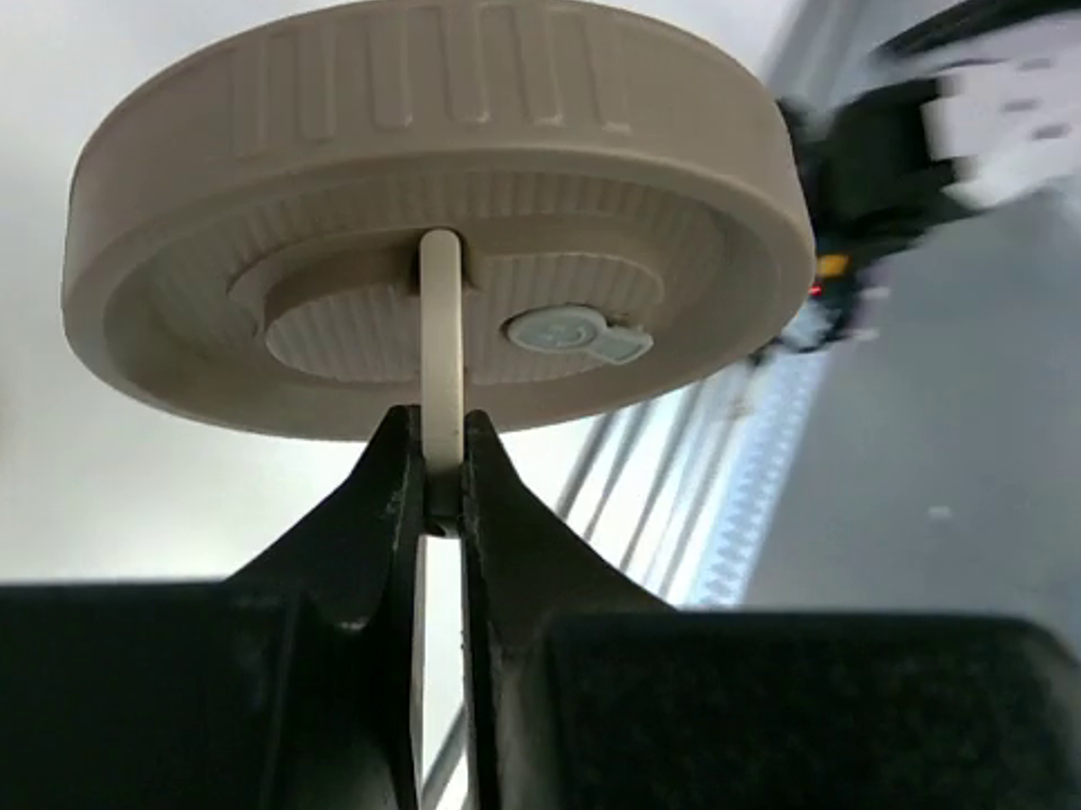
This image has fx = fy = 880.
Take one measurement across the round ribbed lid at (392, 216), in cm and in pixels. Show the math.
Actual span ≈ 9.7 cm
Endpoints: (68, 236), (796, 192)
Span in pixels = √((796 - 68)² + (236 - 192)²) = 729 px
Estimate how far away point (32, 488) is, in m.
0.369
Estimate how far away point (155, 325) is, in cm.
14.7
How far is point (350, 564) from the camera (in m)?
0.082
